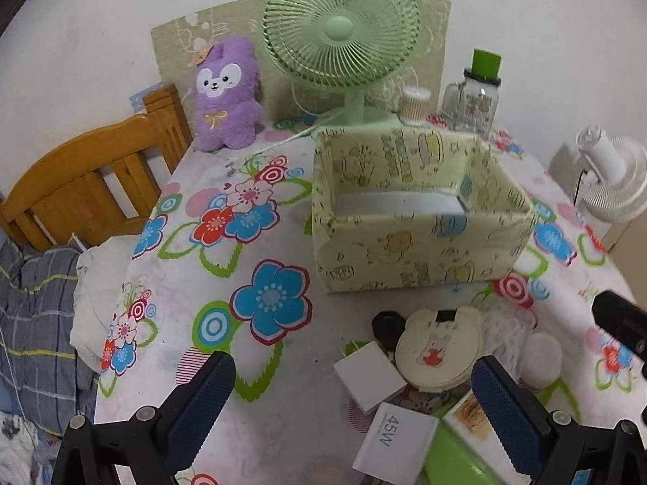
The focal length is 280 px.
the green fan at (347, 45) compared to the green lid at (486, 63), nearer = the green fan
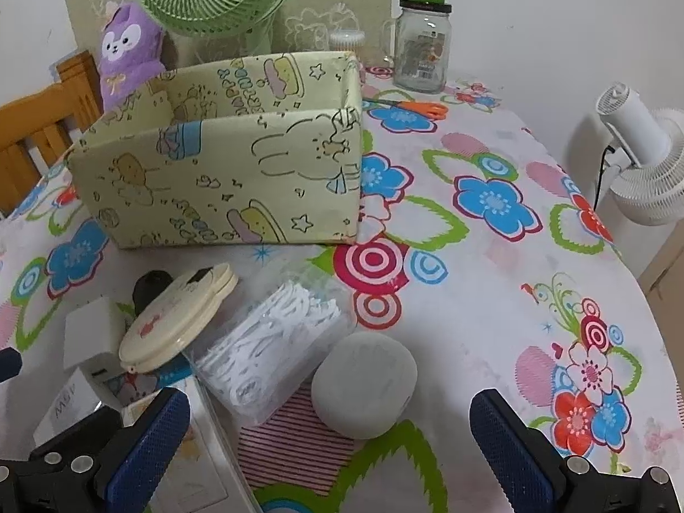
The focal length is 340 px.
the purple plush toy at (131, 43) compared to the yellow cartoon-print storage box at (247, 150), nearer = the yellow cartoon-print storage box
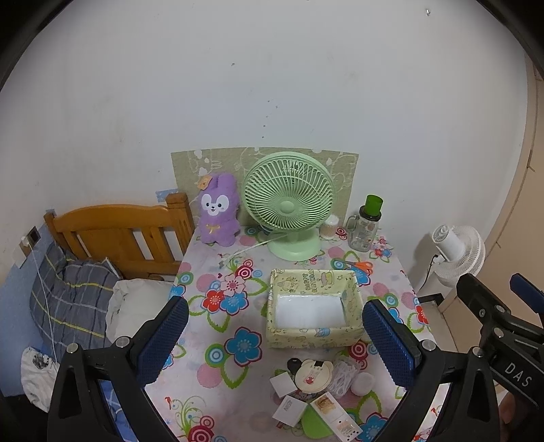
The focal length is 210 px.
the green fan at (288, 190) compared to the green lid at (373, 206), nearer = the green fan
